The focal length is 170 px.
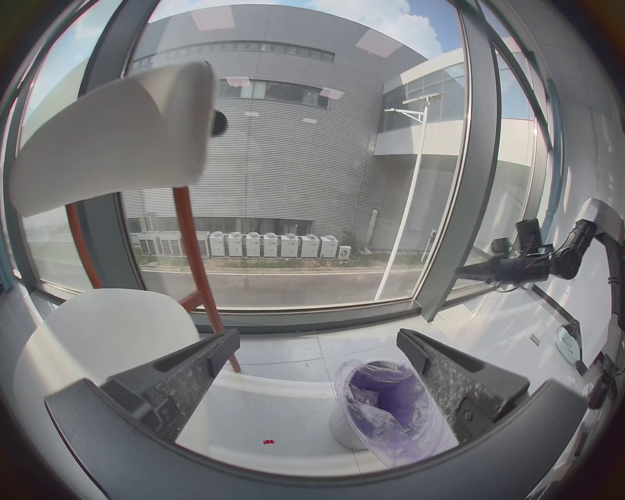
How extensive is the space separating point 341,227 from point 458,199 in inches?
23.54

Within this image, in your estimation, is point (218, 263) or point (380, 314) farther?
point (380, 314)

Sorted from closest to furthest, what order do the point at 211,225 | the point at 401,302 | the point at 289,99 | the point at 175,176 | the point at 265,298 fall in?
1. the point at 175,176
2. the point at 289,99
3. the point at 211,225
4. the point at 265,298
5. the point at 401,302

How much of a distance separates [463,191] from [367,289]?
2.150ft

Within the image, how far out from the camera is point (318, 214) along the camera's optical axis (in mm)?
555

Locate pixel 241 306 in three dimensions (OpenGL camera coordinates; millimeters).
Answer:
(-297, -235, -663)

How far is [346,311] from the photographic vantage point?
0.774 m

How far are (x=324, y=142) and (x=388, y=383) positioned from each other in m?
0.670

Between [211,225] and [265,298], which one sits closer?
[211,225]

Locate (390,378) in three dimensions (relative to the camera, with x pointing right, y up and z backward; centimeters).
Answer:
(19.0, -30.7, -32.4)

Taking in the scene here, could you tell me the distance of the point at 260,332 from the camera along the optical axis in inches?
24.87

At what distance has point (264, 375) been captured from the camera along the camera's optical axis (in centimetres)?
49.1

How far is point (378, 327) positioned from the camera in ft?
2.492

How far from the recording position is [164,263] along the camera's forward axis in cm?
48.9

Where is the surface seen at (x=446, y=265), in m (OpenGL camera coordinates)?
(0.676, -0.074, -0.710)

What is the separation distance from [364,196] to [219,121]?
51.3cm

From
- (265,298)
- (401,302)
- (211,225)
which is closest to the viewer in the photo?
(211,225)

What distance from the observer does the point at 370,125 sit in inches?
17.58

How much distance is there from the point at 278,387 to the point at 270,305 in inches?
12.89

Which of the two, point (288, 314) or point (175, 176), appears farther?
point (288, 314)

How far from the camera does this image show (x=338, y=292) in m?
0.751

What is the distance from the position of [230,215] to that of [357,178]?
0.426m

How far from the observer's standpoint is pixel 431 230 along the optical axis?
72.7 centimetres
